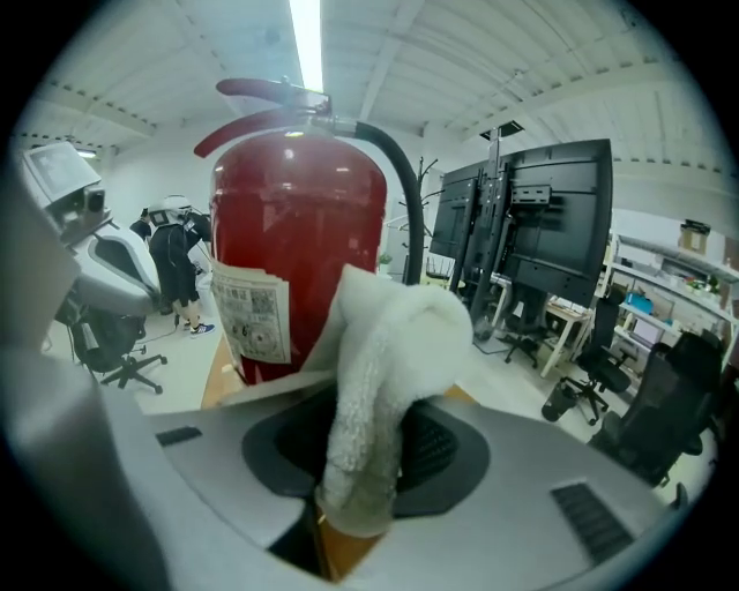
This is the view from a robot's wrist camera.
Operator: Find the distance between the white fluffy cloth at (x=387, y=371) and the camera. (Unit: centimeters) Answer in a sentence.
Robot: The camera's distance to the white fluffy cloth at (x=387, y=371) comes out to 7.0 centimetres.
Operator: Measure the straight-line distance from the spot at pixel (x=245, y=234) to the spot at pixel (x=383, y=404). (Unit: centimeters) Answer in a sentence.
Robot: Between the spot at pixel (x=245, y=234) and the spot at pixel (x=383, y=404), the distance is 11.0 centimetres.
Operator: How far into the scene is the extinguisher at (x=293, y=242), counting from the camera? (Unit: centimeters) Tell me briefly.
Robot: The extinguisher at (x=293, y=242) is at a depth of 8.8 centimetres.
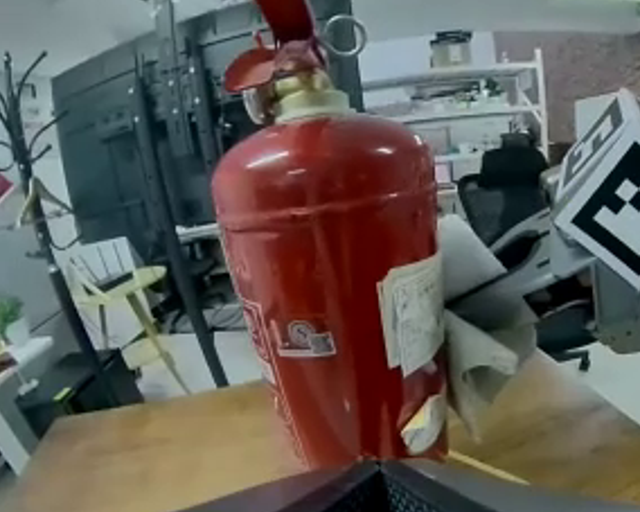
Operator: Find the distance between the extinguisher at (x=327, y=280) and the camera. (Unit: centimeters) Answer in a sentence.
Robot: The camera's distance to the extinguisher at (x=327, y=280) comes out to 15.4 centimetres.
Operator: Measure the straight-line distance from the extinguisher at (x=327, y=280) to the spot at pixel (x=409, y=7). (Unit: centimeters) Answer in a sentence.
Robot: Between the extinguisher at (x=327, y=280) and the spot at pixel (x=409, y=7), the distance is 384.2 centimetres.
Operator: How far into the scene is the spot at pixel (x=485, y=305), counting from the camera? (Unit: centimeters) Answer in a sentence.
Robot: The spot at pixel (x=485, y=305) is at a depth of 21.5 centimetres.
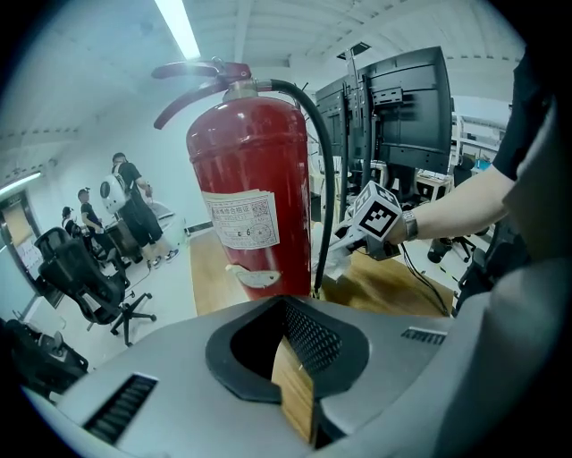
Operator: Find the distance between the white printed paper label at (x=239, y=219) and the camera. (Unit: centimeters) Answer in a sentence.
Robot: The camera's distance to the white printed paper label at (x=239, y=219) comes out to 11.2 centimetres.
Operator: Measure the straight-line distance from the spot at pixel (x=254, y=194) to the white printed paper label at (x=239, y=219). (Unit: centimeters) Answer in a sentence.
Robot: Between the spot at pixel (x=254, y=194) and the white printed paper label at (x=239, y=219), the distance is 2.6 centimetres.
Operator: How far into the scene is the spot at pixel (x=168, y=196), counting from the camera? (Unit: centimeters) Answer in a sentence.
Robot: The spot at pixel (x=168, y=196) is at a depth of 190.9 centimetres.
